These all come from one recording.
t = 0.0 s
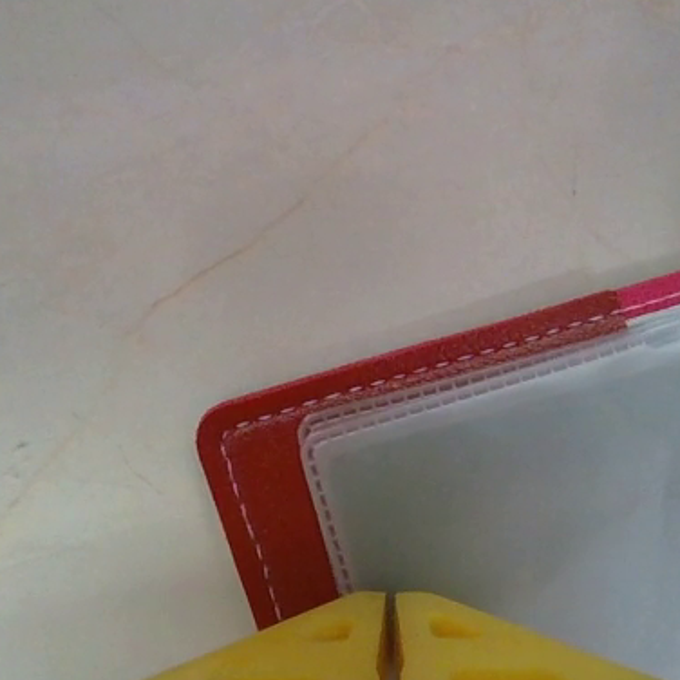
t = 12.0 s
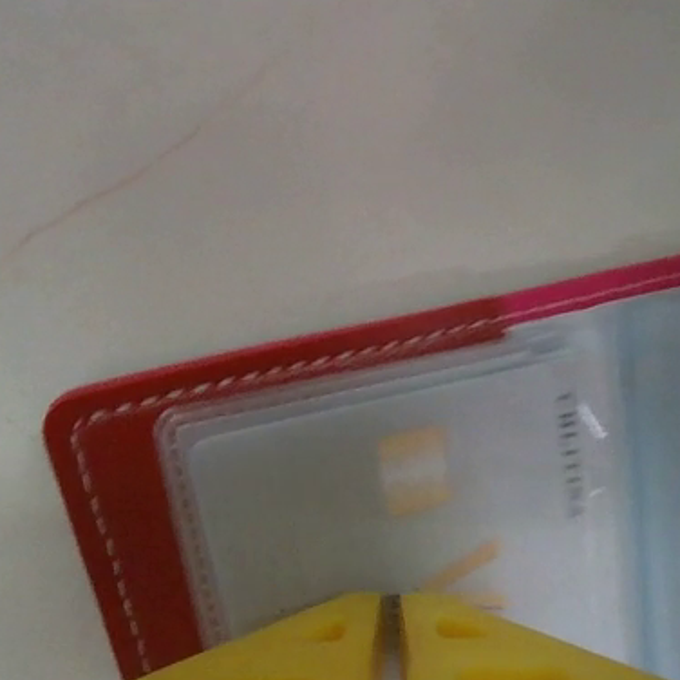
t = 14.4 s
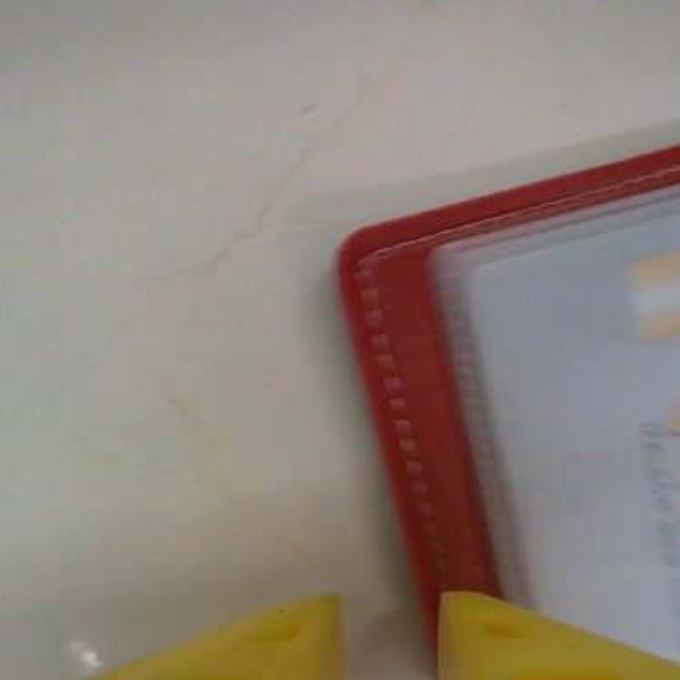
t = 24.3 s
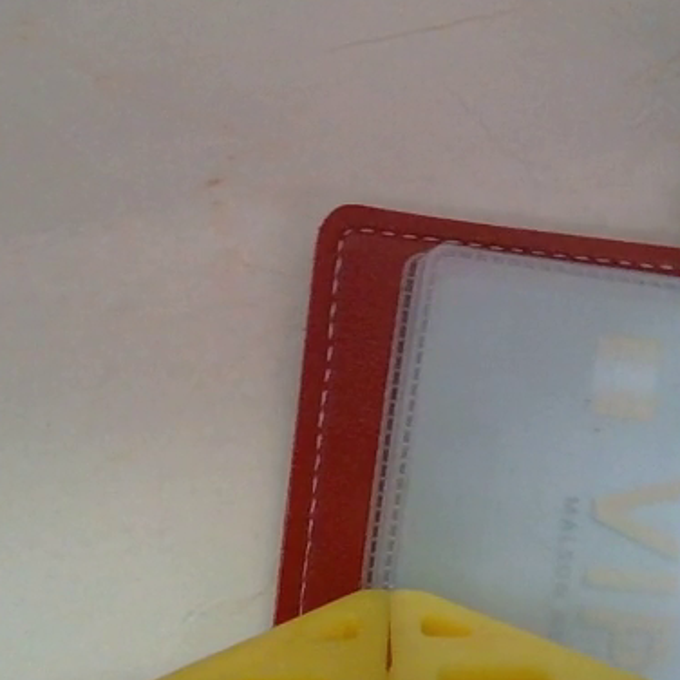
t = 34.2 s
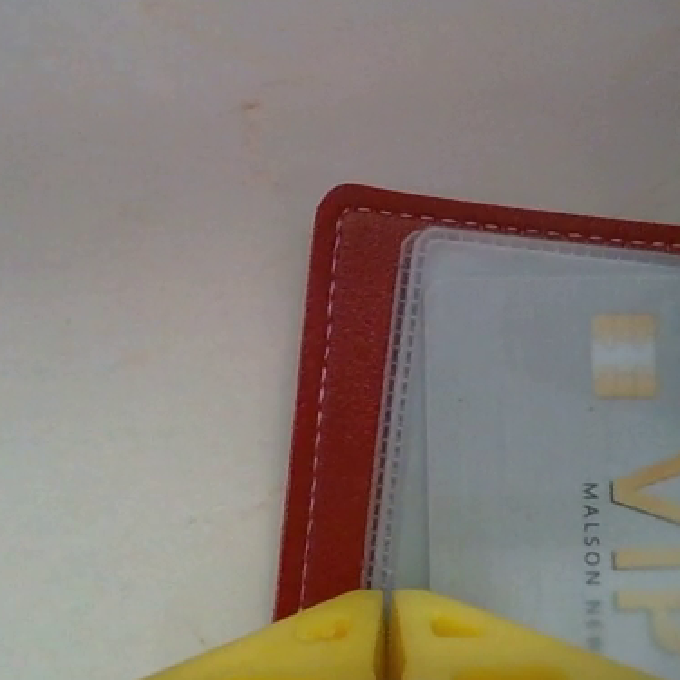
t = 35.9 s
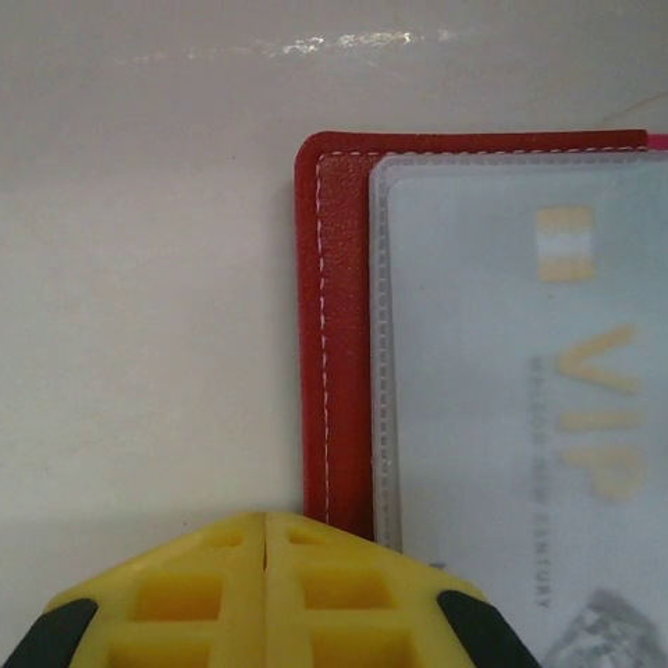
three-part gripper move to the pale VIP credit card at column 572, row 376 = 46mm to the right / 30mm up / 3mm forward
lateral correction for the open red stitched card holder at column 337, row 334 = right
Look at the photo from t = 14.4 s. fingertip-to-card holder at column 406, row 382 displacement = 2mm to the right / 26mm up / 19mm forward
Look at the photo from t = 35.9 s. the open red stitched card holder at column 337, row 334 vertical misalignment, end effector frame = 35mm up
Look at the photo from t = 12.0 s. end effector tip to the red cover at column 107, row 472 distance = 42mm
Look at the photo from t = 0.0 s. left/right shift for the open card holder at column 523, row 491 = 18mm to the right
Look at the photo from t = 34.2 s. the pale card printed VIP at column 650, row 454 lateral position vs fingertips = 34mm to the right
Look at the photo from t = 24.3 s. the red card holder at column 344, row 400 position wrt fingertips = 6mm to the left / 25mm up / 16mm forward
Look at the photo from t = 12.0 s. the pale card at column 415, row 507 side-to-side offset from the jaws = 3mm to the right
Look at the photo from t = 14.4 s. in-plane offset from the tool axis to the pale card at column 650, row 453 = 38mm to the right / 14mm up
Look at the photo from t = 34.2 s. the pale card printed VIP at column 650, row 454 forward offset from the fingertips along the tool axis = 10mm
